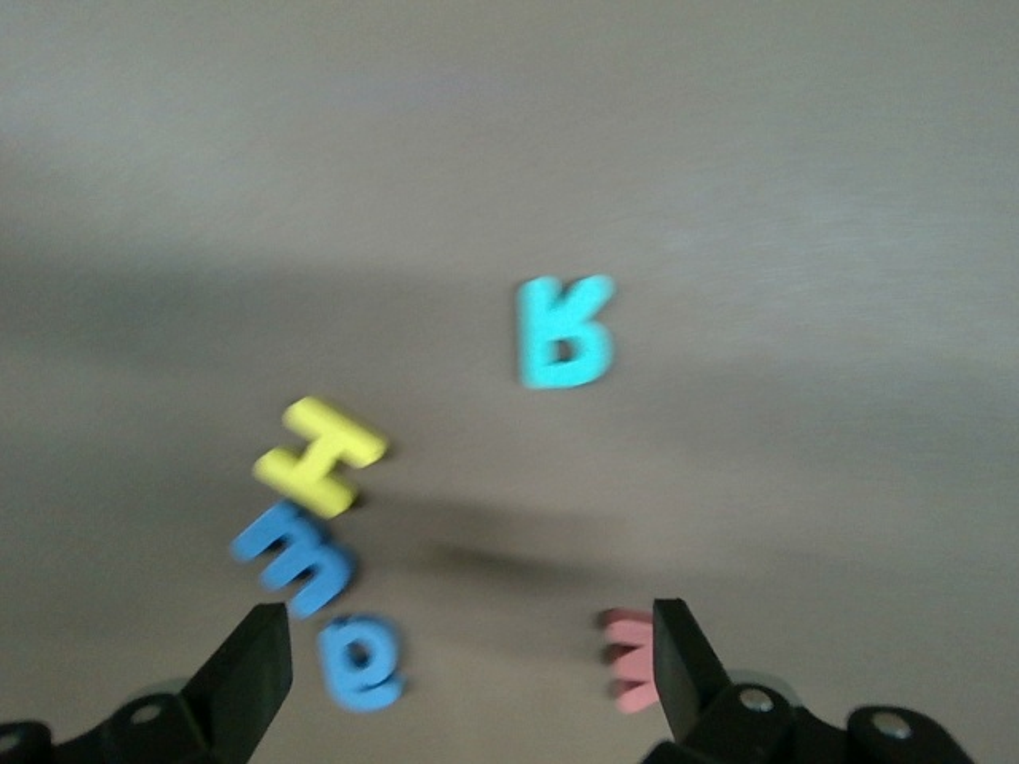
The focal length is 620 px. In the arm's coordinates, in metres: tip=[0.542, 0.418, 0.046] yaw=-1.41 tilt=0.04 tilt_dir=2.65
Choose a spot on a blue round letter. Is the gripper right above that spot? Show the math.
Blue round letter: at (363, 664)
Where the gripper would land: (483, 537)
Error right in the picture ≈ -0.043 m
Error up in the picture ≈ -0.045 m
Picture right, in the arm's axes = (cos(yaw), sin(yaw)) = (cos(-1.41), sin(-1.41)) = (0.160, -0.987)
Picture up, in the arm's axes = (-sin(yaw), cos(yaw)) = (0.987, 0.160)
Move = error right × picture right + error up × picture up = -0.043 × (0.160, -0.987) + (-0.045) × (0.987, 0.160) = (-0.051, 0.035) m
New position = tip + move = (0.542, 0.418) + (-0.051, 0.035) = (0.491, 0.453) m
Distance to move = √((-0.051)² + 0.035²) = 0.062 m
Lined up (within 0.02 m)? 0.062 ≥ 0.02, so no
